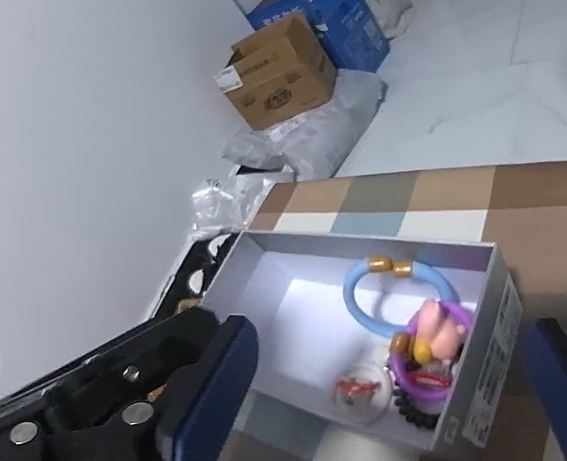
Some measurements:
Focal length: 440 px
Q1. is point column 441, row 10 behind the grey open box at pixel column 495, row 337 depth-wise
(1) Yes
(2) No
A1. (1)

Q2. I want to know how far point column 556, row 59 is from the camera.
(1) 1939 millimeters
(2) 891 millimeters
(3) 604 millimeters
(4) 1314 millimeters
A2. (2)

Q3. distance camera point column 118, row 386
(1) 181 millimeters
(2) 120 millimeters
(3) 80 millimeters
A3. (2)

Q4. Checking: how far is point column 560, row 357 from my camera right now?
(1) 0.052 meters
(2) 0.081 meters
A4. (2)

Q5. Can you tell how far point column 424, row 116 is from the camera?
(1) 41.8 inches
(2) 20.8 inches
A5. (1)

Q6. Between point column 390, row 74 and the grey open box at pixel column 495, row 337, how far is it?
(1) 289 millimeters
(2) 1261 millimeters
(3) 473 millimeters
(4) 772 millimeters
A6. (2)

